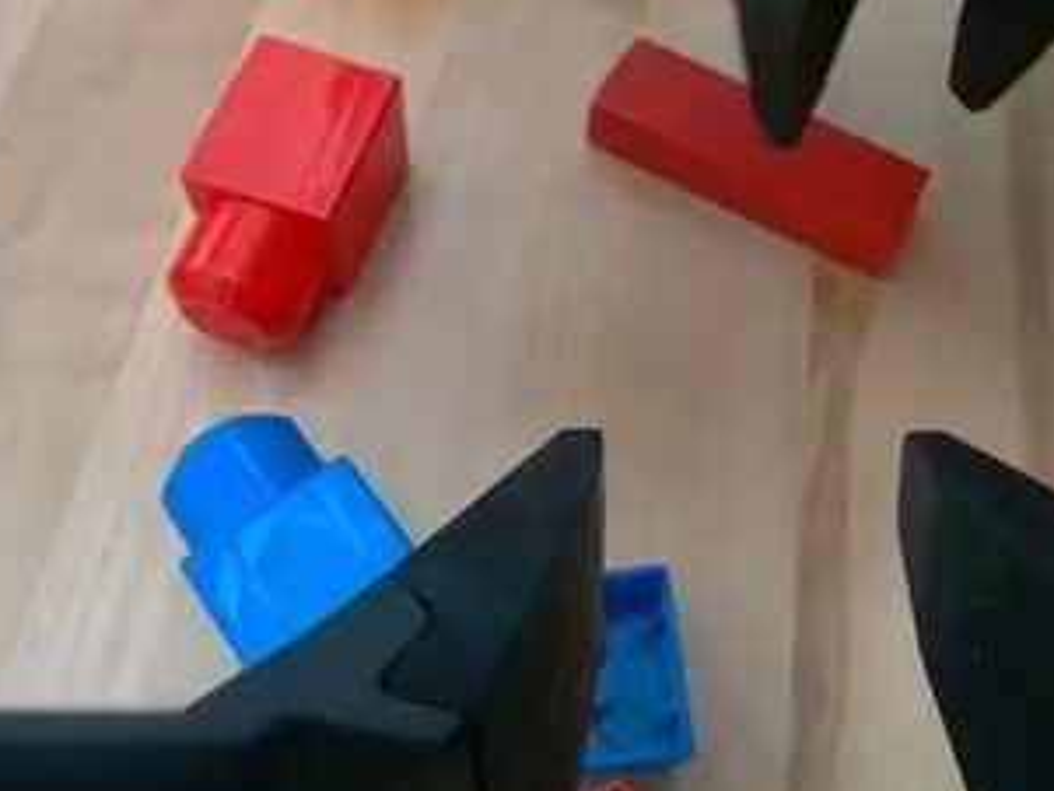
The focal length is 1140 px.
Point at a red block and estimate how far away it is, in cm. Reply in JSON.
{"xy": [831, 190], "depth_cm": 25.2}
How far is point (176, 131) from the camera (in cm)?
25.5
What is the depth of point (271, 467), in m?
0.19
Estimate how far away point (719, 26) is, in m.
0.29
